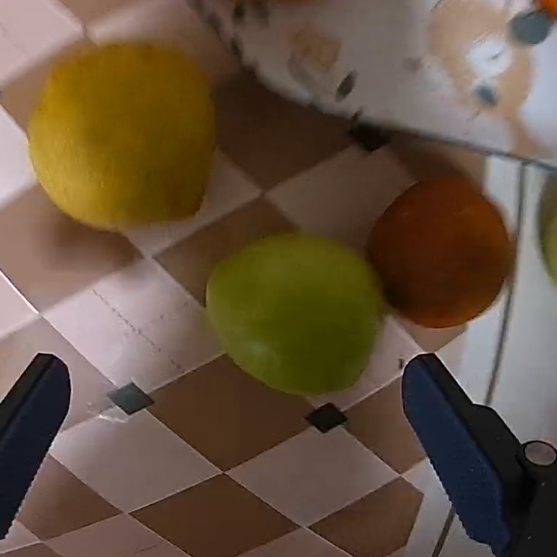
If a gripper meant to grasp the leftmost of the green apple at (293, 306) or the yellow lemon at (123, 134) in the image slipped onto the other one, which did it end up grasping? the green apple
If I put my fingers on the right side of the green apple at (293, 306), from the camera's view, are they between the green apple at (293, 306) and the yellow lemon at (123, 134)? no
